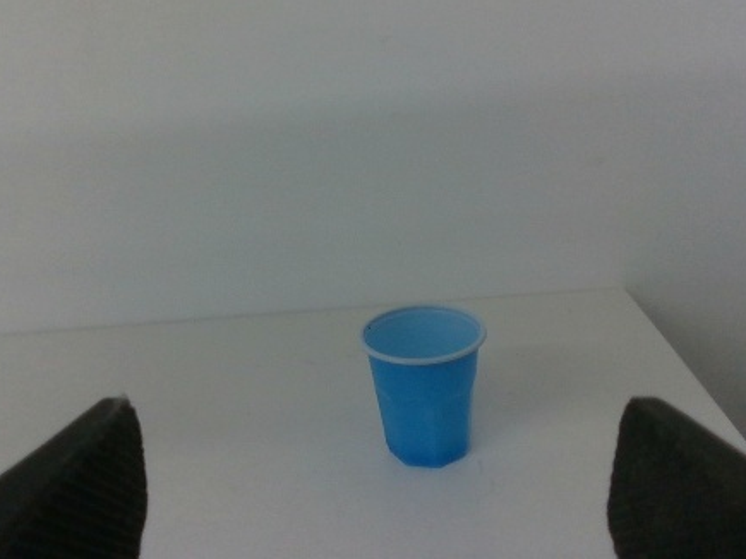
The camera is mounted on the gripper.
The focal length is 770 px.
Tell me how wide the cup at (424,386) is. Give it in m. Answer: Just about 0.054 meters.
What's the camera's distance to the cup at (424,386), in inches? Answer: The camera is 16.2 inches from the cup at (424,386).
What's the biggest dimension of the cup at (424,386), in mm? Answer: close to 92 millimeters
